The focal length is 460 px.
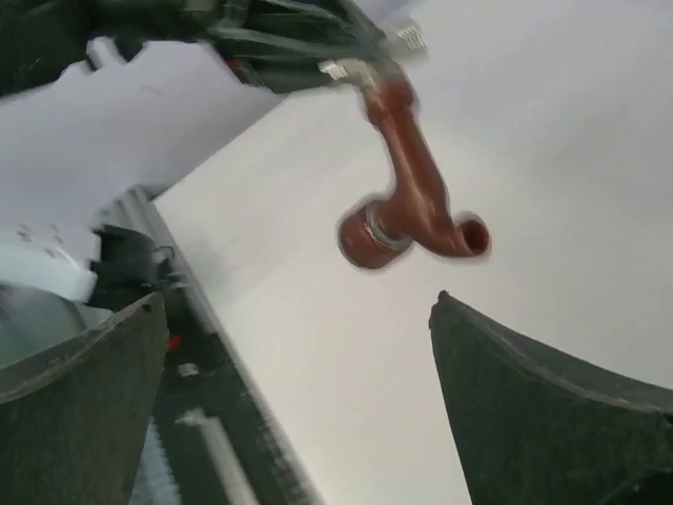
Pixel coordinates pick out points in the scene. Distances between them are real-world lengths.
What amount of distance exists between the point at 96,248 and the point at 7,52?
9.24 inches

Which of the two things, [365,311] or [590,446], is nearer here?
[590,446]

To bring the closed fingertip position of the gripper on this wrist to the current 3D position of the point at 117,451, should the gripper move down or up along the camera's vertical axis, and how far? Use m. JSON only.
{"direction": "down", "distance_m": 0.030}

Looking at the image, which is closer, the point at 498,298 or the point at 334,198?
the point at 498,298

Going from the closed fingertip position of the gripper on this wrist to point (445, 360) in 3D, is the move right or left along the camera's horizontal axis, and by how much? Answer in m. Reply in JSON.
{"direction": "right", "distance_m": 0.044}

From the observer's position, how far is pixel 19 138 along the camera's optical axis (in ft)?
2.014

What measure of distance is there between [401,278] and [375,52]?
0.947ft

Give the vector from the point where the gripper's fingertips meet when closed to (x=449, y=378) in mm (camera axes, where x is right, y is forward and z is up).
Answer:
(44, -17, -19)

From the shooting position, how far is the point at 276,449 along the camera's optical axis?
42.6cm

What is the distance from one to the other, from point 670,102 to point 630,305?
0.244m

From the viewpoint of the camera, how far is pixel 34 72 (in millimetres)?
272

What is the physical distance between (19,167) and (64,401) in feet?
2.345

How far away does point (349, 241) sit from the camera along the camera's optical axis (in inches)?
10.30

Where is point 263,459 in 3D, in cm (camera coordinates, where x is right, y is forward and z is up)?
(-7.0, 42.4, -19.6)

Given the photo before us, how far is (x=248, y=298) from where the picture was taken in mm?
533

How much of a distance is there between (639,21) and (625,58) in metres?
0.066

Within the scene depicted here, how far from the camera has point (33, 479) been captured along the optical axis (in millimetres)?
70

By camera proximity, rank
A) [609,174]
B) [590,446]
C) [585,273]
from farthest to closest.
[609,174] > [585,273] > [590,446]

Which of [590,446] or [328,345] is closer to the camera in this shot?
[590,446]

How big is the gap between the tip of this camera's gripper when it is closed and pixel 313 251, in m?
0.392

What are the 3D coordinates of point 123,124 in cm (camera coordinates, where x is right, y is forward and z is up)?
(-33.5, 68.7, 20.1)

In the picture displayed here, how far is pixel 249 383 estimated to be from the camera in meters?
0.472

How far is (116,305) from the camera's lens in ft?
1.516

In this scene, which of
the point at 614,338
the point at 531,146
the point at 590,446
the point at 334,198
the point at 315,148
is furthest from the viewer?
the point at 315,148

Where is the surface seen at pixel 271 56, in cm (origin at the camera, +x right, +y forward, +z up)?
(-3.5, 23.9, 10.4)

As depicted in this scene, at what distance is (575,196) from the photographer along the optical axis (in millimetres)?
472

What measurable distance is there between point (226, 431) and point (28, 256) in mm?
255
